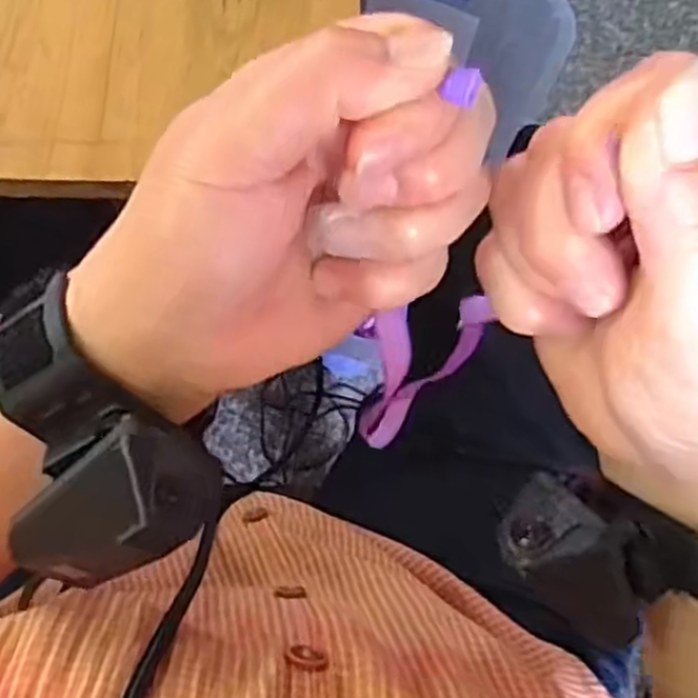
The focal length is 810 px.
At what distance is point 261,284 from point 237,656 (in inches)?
4.76

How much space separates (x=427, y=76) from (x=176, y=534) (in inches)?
5.14

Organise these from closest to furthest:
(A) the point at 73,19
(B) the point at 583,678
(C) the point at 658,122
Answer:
(C) the point at 658,122 → (A) the point at 73,19 → (B) the point at 583,678

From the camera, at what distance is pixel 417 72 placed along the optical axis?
186 millimetres

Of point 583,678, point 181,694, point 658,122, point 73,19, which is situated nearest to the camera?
point 658,122

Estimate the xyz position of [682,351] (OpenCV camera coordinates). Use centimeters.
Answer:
(7.6, 0.0, 19.8)

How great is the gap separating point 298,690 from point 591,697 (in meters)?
0.245

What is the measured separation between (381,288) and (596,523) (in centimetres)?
9.7

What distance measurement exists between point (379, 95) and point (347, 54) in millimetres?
12

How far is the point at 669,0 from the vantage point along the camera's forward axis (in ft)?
4.037

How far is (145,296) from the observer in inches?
8.03

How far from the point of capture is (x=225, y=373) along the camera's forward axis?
0.232 m

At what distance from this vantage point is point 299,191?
0.204 metres

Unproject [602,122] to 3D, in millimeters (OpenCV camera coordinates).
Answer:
(57, -52, 189)

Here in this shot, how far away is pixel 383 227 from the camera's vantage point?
8.51 inches

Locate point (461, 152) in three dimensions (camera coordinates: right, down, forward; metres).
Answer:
(0.028, -0.050, 0.209)

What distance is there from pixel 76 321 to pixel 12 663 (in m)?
0.102

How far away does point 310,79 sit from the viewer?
182mm

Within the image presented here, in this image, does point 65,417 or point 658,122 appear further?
point 65,417

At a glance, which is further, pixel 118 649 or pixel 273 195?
pixel 118 649

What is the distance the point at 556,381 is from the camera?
26.4cm

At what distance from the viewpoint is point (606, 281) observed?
20.8 centimetres

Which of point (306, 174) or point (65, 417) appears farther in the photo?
point (65, 417)
